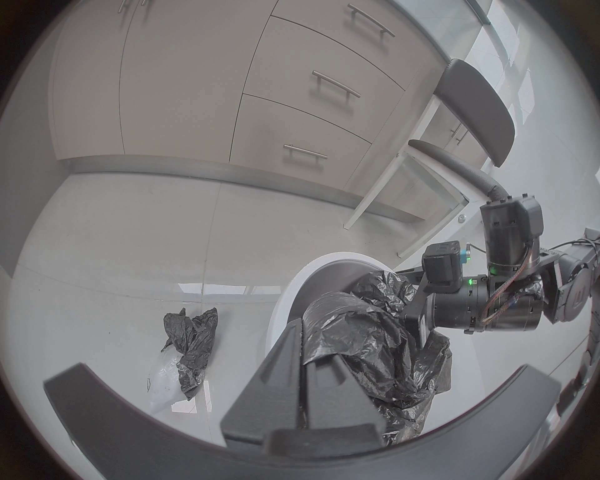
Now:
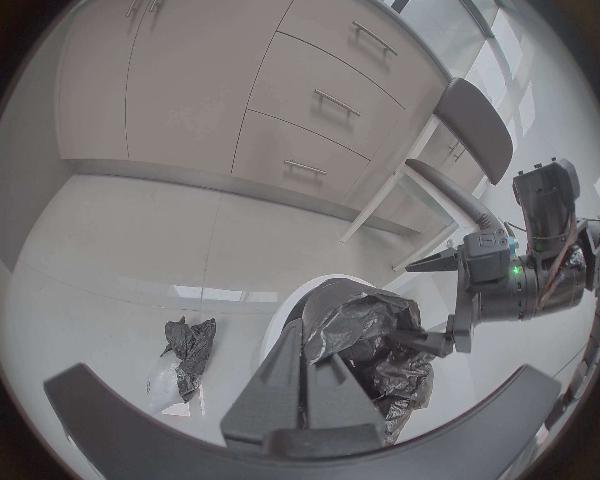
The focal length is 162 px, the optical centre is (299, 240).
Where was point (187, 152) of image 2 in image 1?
[183, 141]
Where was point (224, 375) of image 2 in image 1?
[228, 369]
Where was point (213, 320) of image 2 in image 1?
[214, 309]
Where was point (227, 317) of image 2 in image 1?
[230, 307]
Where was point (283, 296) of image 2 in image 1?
[285, 283]
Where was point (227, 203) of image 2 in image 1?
[226, 192]
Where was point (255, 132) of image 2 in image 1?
[253, 117]
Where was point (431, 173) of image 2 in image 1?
[436, 151]
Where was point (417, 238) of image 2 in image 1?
[420, 225]
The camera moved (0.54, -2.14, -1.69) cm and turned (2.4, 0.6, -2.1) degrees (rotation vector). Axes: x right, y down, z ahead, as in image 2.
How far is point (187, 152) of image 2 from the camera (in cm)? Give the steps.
Same point in image 1: (183, 141)
Lens distortion: too large to triangulate
Depth ~ 39.9 cm
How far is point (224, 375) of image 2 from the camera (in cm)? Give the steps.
Same point in image 1: (228, 369)
Lens distortion: too large to triangulate
Depth ~ 25.3 cm
